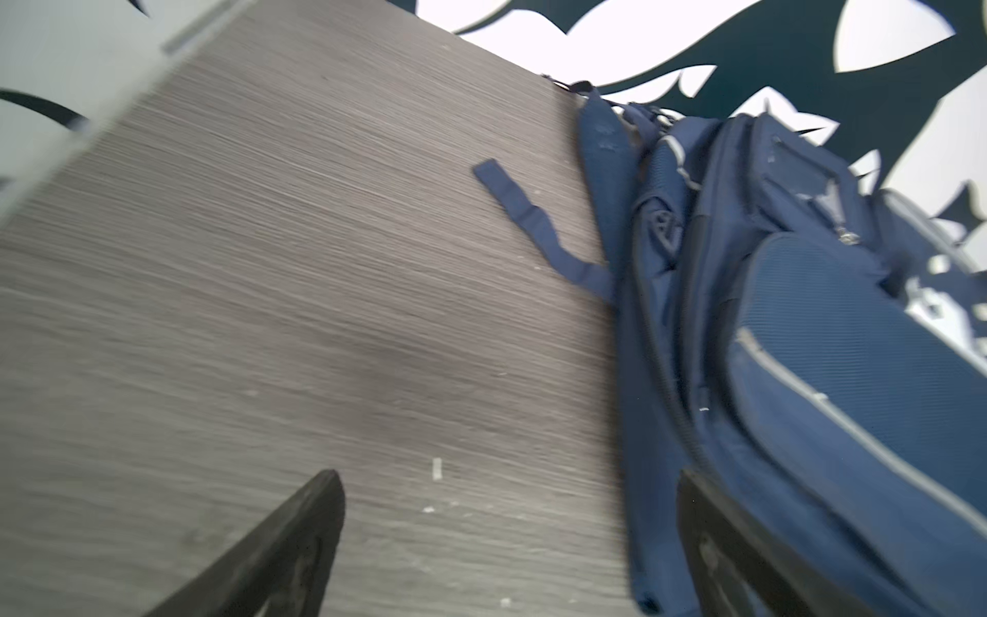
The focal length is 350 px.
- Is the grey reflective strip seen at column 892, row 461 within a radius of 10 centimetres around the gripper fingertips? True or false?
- false
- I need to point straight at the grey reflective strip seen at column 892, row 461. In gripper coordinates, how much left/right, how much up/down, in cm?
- 21.1 centimetres to the right, 7.0 centimetres down
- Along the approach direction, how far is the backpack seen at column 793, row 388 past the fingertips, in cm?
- 8.8 centimetres
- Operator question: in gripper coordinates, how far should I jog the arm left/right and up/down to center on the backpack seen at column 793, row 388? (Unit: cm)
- 16.3 centimetres to the right, 4.1 centimetres down
